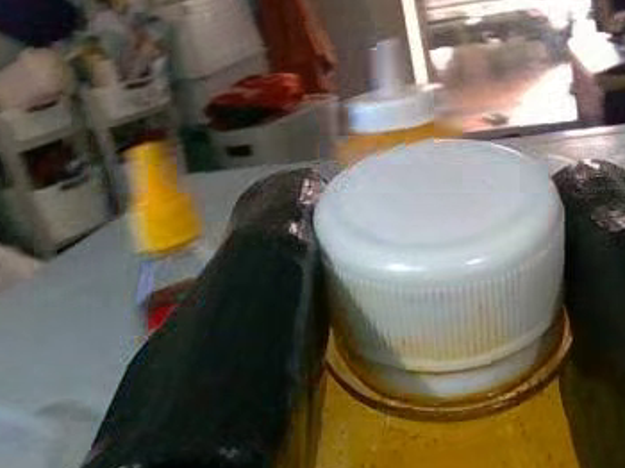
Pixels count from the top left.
Between the point at (141, 197) and the point at (470, 236), what's closest to the camera? Format: JSON
Answer: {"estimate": "point at (470, 236)"}
How much distance lies between the point at (572, 318) and the point at (427, 284), point to point (millimeters)? Format: JSON
Answer: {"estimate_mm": 19}
depth from camera for the point at (490, 227)
(in millimeters) Format: JSON
Answer: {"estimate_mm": 73}
the point at (572, 318) further than 150 millimeters from cam
Format: JSON
Answer: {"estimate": false}
How far away does the point at (490, 229) sit from the point where this was shot (millimeters)? Format: JSON
Answer: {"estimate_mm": 73}
